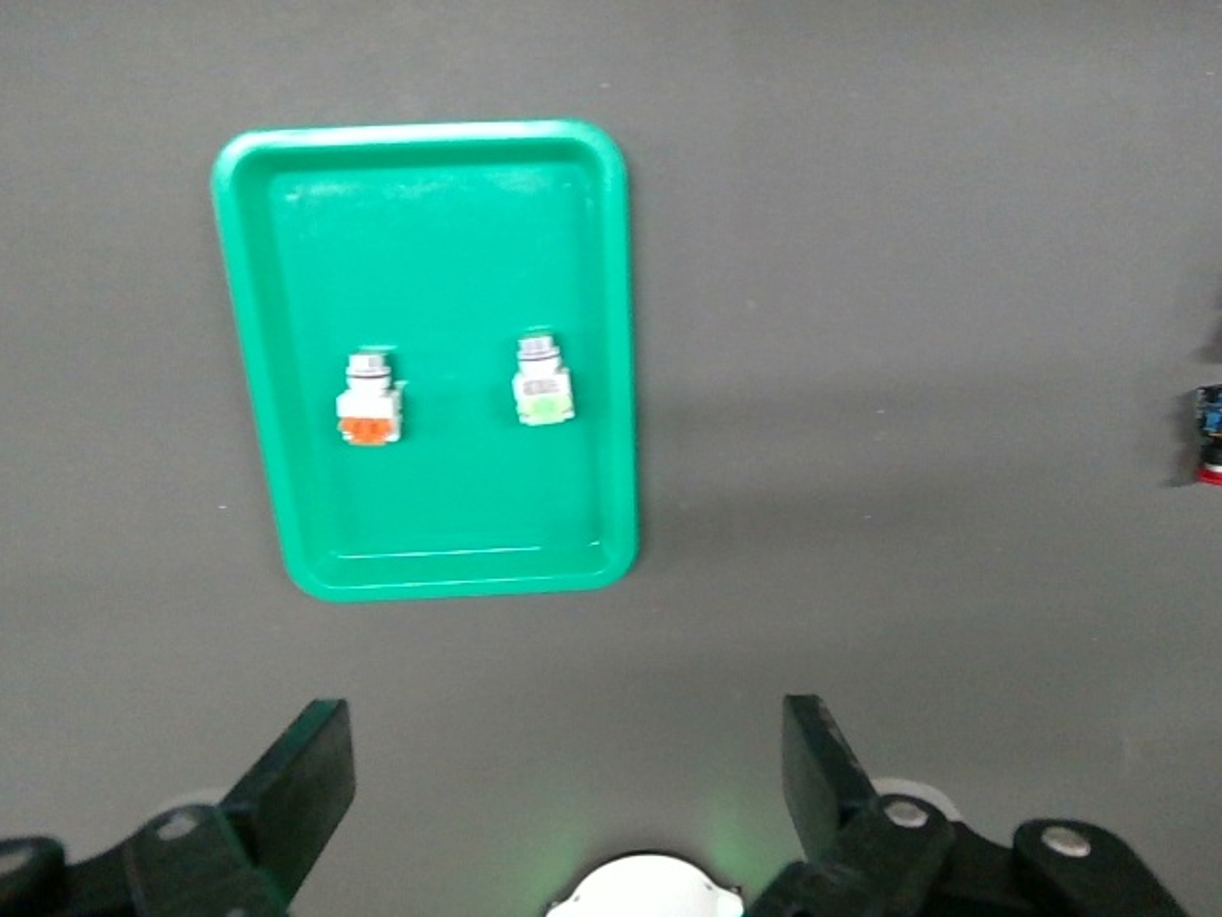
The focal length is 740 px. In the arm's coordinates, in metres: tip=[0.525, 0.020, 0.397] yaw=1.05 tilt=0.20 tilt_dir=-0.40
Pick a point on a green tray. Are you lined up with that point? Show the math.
Green tray: at (421, 138)
Where the gripper would land: (588, 396)
Offset right in the image ~ -0.103 m
Offset up in the image ~ 0.177 m
Image right, in the arm's axes = (cos(yaw), sin(yaw)) = (cos(1.05), sin(1.05)) = (0.498, 0.867)
Image up, in the arm's axes = (-sin(yaw), cos(yaw)) = (-0.867, 0.498)
Move = offset right * image right + offset up * image up = -0.103 * (0.498, 0.867) + 0.177 * (-0.867, 0.498) = (-0.205, -0.001) m
New position = tip + move = (0.525, 0.020) + (-0.205, -0.001) = (0.320, 0.019) m
Length of the move = sqrt((-0.205)**2 + (-0.001)**2) = 0.205 m
Lined up (within 0.02 m)? 0.205 >= 0.02, so no
